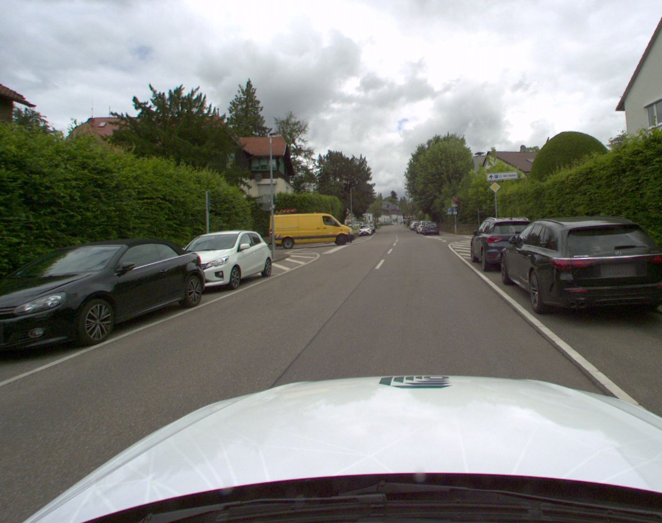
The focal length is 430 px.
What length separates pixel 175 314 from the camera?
8.56m

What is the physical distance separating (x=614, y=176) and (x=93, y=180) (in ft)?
44.6

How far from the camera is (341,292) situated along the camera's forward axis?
30.4ft

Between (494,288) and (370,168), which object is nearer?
(494,288)

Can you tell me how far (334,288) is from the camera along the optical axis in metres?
10.1

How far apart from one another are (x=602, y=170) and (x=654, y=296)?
6.47 metres

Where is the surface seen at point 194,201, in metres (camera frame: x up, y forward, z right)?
(2.32, 17.16, -4.96)

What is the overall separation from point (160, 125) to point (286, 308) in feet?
108

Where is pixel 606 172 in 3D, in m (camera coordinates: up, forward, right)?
(2.27, 9.89, 7.22)

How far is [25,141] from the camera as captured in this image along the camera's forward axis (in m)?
11.2

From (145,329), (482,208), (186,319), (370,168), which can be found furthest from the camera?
(370,168)

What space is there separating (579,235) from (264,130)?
201ft

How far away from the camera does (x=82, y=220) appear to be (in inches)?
463

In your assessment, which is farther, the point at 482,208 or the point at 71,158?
the point at 482,208

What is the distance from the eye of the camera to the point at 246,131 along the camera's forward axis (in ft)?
190

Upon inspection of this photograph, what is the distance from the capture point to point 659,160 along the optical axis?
7.45m

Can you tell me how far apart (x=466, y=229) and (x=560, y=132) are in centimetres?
2807

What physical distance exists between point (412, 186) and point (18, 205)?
61682mm

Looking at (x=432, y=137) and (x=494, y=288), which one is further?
(x=432, y=137)

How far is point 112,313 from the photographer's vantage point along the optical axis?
699 centimetres

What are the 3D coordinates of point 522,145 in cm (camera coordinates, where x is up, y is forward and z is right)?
(1547, 5339, 2616)

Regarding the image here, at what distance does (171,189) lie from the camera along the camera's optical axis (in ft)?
52.8

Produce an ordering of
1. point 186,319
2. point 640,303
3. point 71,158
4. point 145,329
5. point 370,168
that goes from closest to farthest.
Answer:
1. point 640,303
2. point 145,329
3. point 186,319
4. point 71,158
5. point 370,168
